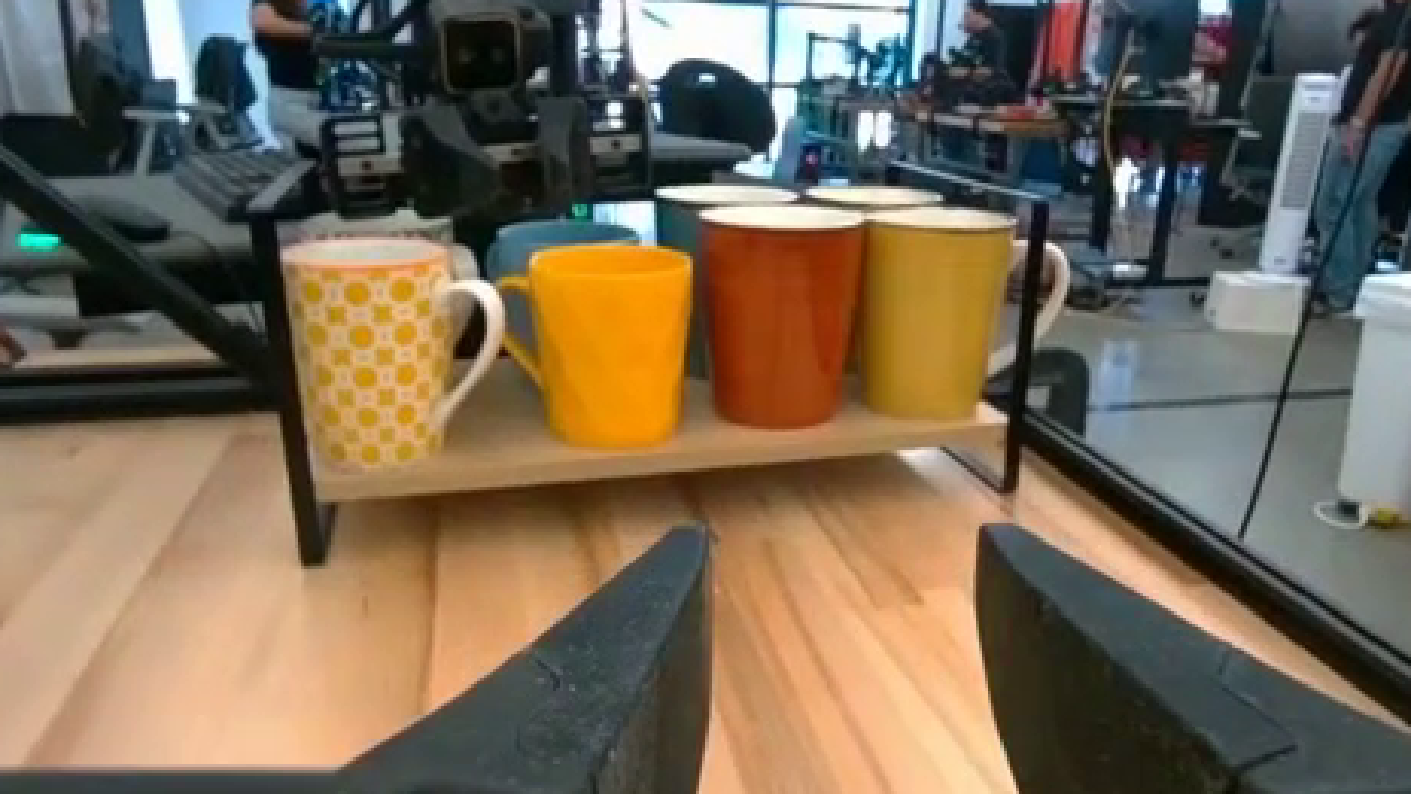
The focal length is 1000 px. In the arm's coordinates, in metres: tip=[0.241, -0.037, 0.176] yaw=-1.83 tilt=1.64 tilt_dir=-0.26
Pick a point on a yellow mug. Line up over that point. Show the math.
Yellow mug: pixel (609, 293)
Going straight down, the gripper lands: below the picture
Offset right in the picture ~ -0.085 m
Offset up in the picture ~ 0.398 m
Picture right, in the arm's axes = (cos(yaw), sin(yaw)) = (cos(-1.83), sin(-1.83)) = (-0.256, -0.967)
Picture up, in the arm's axes = (-sin(yaw), cos(yaw)) = (0.967, -0.256)
Move = offset right * picture right + offset up * picture up = -0.085 * (-0.256, -0.967) + 0.398 * (0.967, -0.256) = (0.407, -0.020) m
Goal = tip + move = (0.241, -0.037) + (0.407, -0.020) = (0.648, -0.057) m
Length of the move = sqrt(0.407**2 + (-0.020)**2) = 0.407 m
Already lined up (within 0.02 m)? 0.407 >= 0.02, so no
